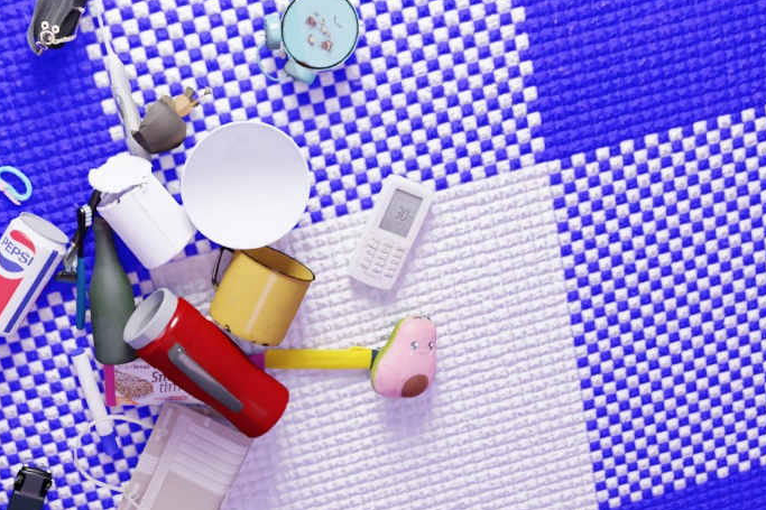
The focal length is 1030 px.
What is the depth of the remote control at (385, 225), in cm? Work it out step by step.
Edges: (412, 181), (367, 285)
Real size across the line of sight: about 13.7 cm
Size in the image = sqrt((412 - 367)^2 + (285 - 181)^2) = 113 px
Depth = focal length * real size / size in the image = 1030 * 13.7 / 113 = 124.9 cm
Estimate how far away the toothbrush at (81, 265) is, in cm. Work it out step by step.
Edges: (84, 205), (79, 330)
Real size across the line of sight: about 14.5 cm
Size in the image = sqrt((84 - 79)^2 + (330 - 205)^2) = 125 px
Depth = focal length * real size / size in the image = 1030 * 14.5 / 125 = 119.5 cm
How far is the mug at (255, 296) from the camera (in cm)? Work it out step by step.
Edges: (279, 250), (235, 338)
Real size across the line of sight: about 11.5 cm
Size in the image = sqrt((279 - 235)^2 + (338 - 250)^2) = 98 px
Depth = focal length * real size / size in the image = 1030 * 11.5 / 98 = 120.9 cm
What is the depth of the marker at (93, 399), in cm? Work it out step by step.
Edges: (77, 354), (115, 458)
Real size across the line of sight: about 13.6 cm
Size in the image = sqrt((115 - 77)^2 + (458 - 354)^2) = 111 px
Depth = focal length * real size / size in the image = 1030 * 13.6 / 111 = 126.2 cm
